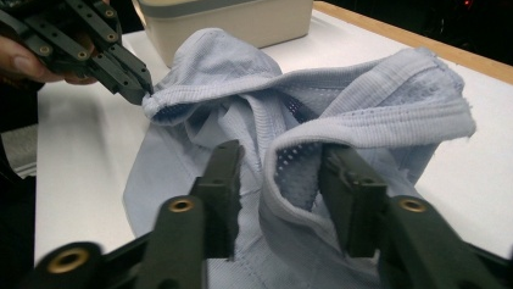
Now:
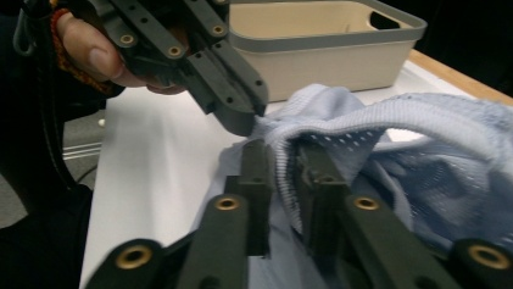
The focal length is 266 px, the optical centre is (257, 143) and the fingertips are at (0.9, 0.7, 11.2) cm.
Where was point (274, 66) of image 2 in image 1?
[188, 29]
